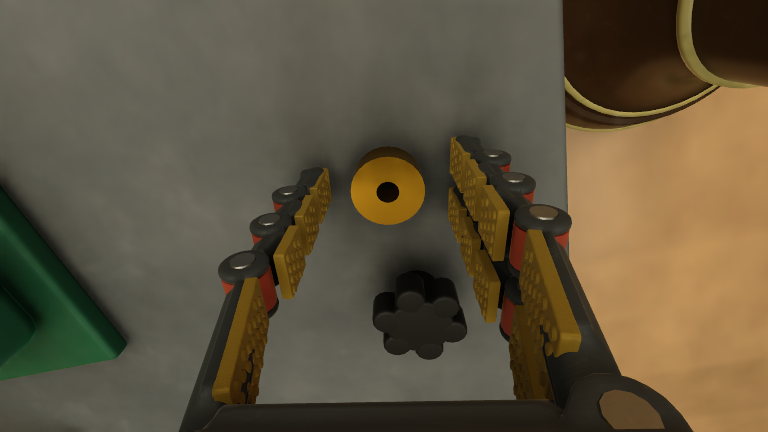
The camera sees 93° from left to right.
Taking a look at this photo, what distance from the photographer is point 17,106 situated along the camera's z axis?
6.92 inches

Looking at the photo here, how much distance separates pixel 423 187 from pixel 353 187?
0.111 ft

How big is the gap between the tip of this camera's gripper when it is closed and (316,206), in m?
0.033

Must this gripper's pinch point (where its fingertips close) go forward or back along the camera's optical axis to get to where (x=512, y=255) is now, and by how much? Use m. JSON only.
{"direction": "back", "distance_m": 0.061}

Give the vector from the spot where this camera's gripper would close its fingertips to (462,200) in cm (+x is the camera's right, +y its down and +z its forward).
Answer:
(3.4, 0.1, 0.2)

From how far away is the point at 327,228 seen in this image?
206 millimetres

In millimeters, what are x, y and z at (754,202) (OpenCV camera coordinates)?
(1086, -40, 1073)

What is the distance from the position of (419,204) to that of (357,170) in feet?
0.114

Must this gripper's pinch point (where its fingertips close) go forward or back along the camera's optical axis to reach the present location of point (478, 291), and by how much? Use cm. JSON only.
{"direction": "back", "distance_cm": 3.4}

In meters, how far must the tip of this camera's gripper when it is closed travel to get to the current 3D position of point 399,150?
0.027

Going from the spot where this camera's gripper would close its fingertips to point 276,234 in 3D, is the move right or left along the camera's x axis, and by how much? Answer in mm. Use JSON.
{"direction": "left", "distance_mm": 39}

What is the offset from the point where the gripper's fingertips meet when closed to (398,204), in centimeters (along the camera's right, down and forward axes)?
(0.5, 0.2, 1.2)

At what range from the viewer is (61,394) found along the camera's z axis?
0.275 m

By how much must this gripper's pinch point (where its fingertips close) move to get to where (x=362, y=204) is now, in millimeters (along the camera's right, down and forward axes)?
(-13, 2, 12)

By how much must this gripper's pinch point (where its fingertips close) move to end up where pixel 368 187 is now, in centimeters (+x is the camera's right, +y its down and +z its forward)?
(-1.0, -0.6, 0.7)

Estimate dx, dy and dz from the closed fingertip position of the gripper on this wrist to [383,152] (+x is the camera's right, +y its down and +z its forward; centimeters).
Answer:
(-0.3, -2.2, 0.6)

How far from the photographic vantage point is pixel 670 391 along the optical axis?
4.805 ft

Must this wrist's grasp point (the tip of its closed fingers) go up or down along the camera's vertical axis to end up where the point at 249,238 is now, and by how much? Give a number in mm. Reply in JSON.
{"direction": "down", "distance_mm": 21}

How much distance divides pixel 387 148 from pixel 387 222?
3.7cm

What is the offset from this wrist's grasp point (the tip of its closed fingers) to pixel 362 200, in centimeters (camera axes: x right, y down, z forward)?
(-1.3, 0.1, 1.1)
